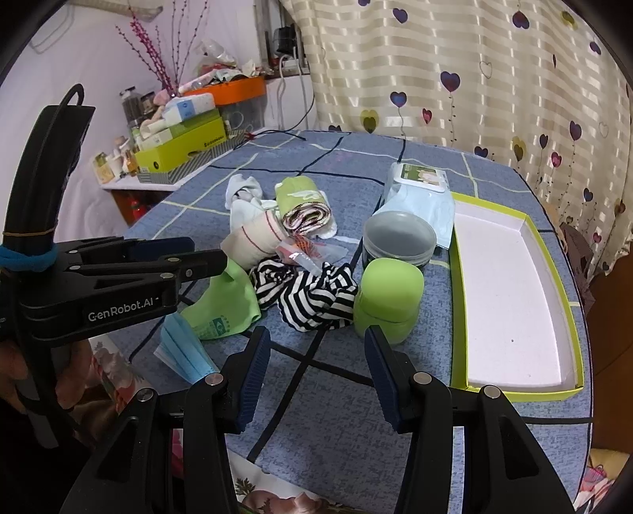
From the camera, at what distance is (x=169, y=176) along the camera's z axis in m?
0.50

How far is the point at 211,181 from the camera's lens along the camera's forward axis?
18.51 inches

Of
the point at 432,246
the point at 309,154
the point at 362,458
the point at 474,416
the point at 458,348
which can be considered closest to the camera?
the point at 474,416

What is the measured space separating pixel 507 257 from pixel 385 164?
1.013 ft

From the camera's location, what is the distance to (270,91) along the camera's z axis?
2.340 feet

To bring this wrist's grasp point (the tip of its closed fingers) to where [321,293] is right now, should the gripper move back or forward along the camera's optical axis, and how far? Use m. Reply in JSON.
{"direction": "forward", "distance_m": 0.080}

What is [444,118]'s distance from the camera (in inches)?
21.85

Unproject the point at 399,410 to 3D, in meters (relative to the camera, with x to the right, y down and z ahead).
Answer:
(0.027, 0.045, 0.065)

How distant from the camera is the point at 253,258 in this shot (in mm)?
251

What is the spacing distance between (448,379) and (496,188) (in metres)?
0.43

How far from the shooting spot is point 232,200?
336mm

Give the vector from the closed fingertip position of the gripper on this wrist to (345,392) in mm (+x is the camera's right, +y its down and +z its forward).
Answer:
(23, 62, 46)

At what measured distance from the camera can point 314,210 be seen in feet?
0.88

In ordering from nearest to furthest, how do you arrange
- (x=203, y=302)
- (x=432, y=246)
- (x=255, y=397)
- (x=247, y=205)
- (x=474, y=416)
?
1. (x=474, y=416)
2. (x=255, y=397)
3. (x=432, y=246)
4. (x=203, y=302)
5. (x=247, y=205)

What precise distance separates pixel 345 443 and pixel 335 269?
16.3 centimetres

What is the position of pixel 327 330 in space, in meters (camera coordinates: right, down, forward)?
(0.011, 0.057, 0.218)

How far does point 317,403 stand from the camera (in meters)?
0.17

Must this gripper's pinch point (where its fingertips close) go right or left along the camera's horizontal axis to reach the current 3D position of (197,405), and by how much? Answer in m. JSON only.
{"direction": "left", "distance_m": 0.038}

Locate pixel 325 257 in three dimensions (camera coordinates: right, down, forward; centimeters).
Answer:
(1.0, -1.2, 26.4)

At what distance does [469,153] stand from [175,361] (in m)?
0.76

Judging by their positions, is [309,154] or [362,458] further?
[309,154]

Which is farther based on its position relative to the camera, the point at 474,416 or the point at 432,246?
the point at 432,246

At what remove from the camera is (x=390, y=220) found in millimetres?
230

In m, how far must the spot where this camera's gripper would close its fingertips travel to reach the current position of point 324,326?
0.09

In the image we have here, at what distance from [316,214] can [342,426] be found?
0.22m

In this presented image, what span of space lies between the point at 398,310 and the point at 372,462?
0.381 feet

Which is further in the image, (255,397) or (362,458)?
(362,458)
